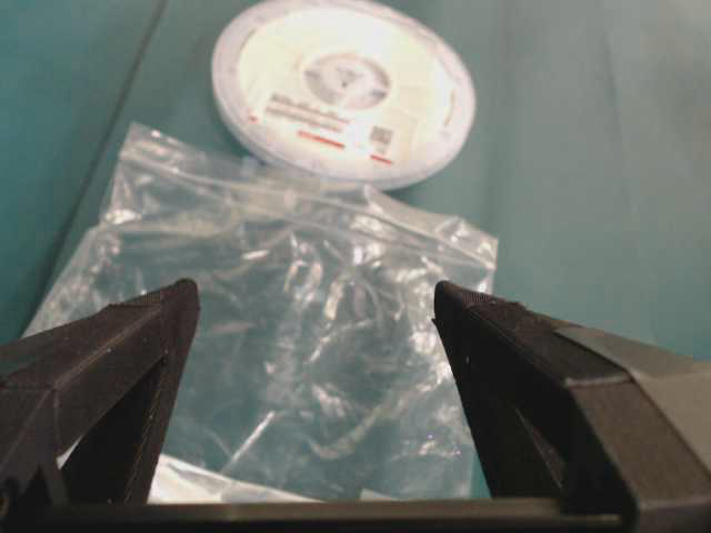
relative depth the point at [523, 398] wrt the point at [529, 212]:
-324 mm
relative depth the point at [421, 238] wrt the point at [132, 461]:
276 mm
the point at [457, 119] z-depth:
446 mm
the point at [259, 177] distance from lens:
400 mm
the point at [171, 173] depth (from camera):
389 mm
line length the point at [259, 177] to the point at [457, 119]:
134 mm
